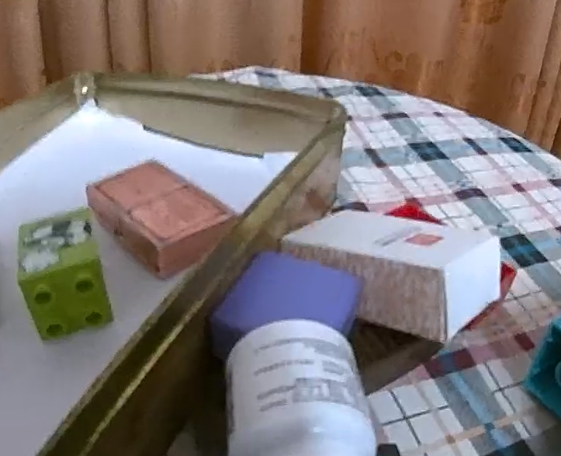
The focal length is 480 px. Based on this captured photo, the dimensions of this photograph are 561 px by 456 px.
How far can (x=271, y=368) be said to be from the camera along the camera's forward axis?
104mm

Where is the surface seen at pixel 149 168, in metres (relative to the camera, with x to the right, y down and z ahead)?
(-0.067, -0.032, 0.240)

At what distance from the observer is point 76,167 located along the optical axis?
26.9 cm

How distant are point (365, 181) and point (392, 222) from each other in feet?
0.362

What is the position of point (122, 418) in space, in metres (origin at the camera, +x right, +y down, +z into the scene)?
(-0.040, 0.046, 0.107)

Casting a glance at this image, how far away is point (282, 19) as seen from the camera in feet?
1.765

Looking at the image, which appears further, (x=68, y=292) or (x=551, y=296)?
(x=551, y=296)

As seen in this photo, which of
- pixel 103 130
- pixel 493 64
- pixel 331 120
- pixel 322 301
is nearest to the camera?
pixel 322 301

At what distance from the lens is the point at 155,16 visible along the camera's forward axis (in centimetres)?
52.0

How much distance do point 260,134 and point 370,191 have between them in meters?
0.072

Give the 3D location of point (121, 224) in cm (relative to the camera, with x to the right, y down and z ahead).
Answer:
(-7.1, -0.4, 20.6)

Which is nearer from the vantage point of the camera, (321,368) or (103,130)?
(321,368)

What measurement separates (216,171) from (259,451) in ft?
0.657

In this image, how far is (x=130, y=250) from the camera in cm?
20.6

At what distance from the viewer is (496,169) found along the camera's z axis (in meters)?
0.301

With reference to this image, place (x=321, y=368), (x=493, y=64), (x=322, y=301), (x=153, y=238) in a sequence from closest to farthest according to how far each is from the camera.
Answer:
(x=321, y=368), (x=322, y=301), (x=153, y=238), (x=493, y=64)

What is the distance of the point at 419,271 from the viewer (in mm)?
139

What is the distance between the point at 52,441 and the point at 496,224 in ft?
0.799

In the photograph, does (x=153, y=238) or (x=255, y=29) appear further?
(x=255, y=29)

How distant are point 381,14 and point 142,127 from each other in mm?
485

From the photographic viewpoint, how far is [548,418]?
5.79 inches

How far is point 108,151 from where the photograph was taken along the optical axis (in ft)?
0.938

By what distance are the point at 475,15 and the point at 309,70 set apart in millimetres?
319
